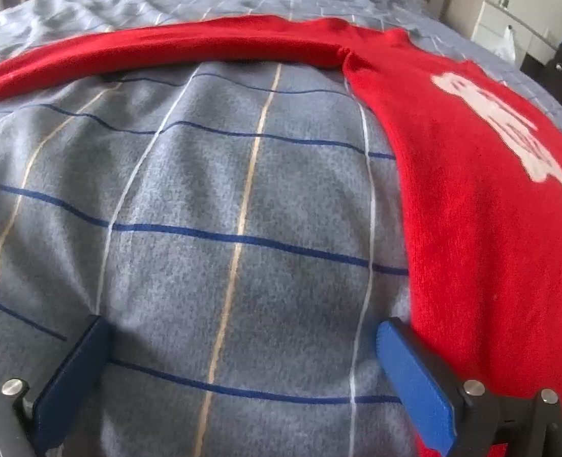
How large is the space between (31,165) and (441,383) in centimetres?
16.8

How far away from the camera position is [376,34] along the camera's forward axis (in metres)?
0.339

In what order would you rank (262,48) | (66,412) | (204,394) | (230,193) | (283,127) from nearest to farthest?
(66,412), (204,394), (230,193), (283,127), (262,48)

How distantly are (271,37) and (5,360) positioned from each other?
235 mm

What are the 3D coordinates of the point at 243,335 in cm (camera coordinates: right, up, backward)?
(-1.1, -3.2, -8.9)

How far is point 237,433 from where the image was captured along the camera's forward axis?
77 millimetres

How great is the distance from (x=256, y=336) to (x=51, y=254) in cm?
7.6

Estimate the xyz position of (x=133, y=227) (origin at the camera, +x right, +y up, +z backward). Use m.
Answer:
(-0.050, 0.000, -0.099)

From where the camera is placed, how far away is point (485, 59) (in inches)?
21.25

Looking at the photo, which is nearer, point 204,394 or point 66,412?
point 66,412

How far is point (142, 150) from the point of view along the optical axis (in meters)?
0.121

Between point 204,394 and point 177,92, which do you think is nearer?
point 204,394

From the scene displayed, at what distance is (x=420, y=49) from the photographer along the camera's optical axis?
1.168ft

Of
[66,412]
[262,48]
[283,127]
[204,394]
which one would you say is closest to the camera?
[66,412]

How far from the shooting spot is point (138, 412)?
0.073m

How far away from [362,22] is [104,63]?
1.322 feet

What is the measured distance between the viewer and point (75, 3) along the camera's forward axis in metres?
0.340

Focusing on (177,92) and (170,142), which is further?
(177,92)

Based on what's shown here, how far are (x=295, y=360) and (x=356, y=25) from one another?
463 mm

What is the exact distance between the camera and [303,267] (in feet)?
0.337

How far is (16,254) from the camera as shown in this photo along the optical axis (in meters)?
0.082

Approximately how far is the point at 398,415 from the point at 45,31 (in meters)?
0.441

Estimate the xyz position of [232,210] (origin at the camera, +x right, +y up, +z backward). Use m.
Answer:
(-0.017, 0.006, -0.108)
